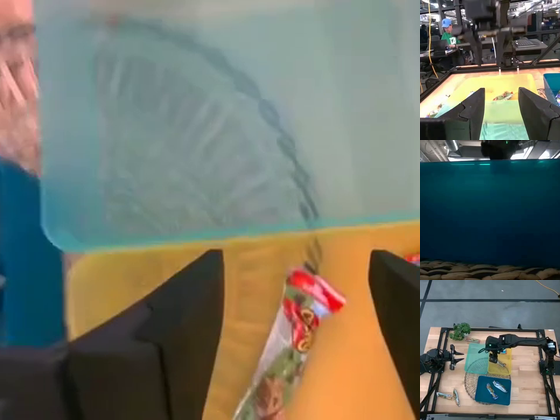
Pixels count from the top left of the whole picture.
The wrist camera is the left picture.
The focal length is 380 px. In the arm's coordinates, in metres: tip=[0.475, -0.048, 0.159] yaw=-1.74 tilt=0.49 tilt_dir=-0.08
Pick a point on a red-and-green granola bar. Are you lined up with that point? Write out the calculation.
Red-and-green granola bar: at (291, 338)
Going straight down, the gripper lands at: (283, 265)
Gap right in the picture: about 0.004 m
Gap up in the picture: about -0.045 m
Picture right, in the arm's axes = (cos(yaw), sin(yaw)) = (cos(-1.74), sin(-1.74)) = (-0.168, -0.986)
Picture up, in the arm's axes = (-sin(yaw), cos(yaw)) = (0.986, -0.168)
Move = gap right * picture right + gap up * picture up = 0.004 * (-0.168, -0.986) + (-0.045) * (0.986, -0.168) = (-0.045, 0.004) m
Goal = tip + move = (0.475, -0.048) + (-0.045, 0.004) = (0.430, -0.044) m
Length of the move = sqrt((-0.045)^2 + 0.004^2) = 0.045 m
Lined up (within 0.02 m)? 0.045 >= 0.02, so no
